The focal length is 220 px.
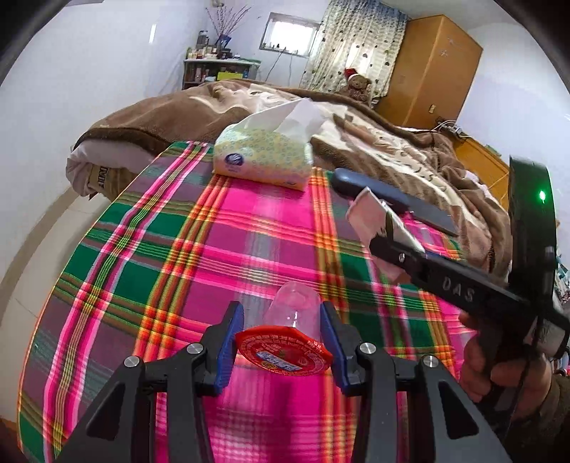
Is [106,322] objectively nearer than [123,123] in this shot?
Yes

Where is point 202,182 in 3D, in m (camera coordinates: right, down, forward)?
(-0.108, -0.091, 0.270)

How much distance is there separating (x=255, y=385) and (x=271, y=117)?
0.984 feet

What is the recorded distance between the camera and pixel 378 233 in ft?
0.552

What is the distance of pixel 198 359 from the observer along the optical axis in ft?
0.229

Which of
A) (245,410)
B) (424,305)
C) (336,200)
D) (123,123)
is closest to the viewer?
(245,410)

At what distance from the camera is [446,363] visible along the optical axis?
0.167 m

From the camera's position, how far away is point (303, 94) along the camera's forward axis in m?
1.189

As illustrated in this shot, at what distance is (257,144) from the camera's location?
0.875 feet

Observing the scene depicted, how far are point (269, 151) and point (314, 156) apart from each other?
253 millimetres

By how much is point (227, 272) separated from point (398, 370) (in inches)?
6.15

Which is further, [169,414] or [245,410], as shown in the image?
[245,410]

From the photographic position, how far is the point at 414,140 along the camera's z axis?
1.219 meters

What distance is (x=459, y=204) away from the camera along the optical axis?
609mm

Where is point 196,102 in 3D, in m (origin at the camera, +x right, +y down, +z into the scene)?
(-0.235, -0.400, 0.463)

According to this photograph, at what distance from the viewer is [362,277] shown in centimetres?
22.5

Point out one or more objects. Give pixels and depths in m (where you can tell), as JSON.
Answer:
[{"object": "clear plastic cup", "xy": [292, 304]}, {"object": "red foil lid", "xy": [283, 350], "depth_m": 0.087}, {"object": "paper cup", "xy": [368, 215], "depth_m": 0.172}, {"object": "plaid tablecloth", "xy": [171, 256], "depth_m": 0.182}]

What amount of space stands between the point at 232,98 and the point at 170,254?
27.04 inches
